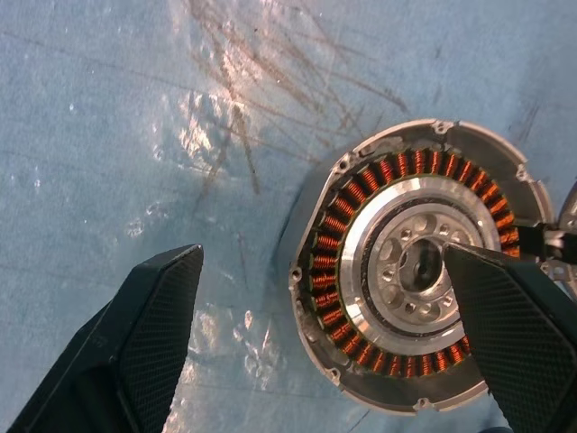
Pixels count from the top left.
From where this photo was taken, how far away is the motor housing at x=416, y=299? Approx. 0.122 meters.
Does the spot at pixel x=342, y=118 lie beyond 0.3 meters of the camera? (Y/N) N.
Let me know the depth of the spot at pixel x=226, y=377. Approx. 0.138 meters.
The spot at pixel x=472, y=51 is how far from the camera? Approx. 0.143 meters.
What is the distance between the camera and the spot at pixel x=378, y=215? Approx. 0.116 meters.
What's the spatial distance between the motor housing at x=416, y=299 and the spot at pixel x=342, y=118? Approx. 0.071 meters.
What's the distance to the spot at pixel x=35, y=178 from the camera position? Approx. 0.115 meters.
